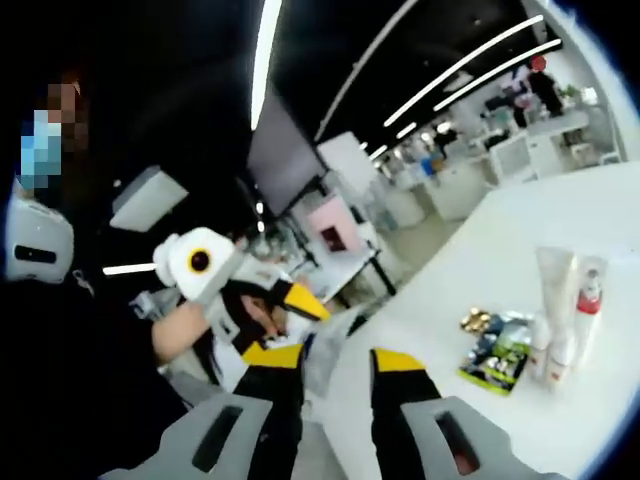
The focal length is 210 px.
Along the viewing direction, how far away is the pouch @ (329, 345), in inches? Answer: approximately 4.8 in
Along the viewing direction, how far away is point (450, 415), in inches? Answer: approximately 1.8 in
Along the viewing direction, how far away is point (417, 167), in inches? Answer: approximately 113.3 in
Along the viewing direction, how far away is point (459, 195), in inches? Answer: approximately 92.1 in
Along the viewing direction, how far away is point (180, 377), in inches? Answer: approximately 25.7 in
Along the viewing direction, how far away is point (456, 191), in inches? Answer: approximately 92.1 in
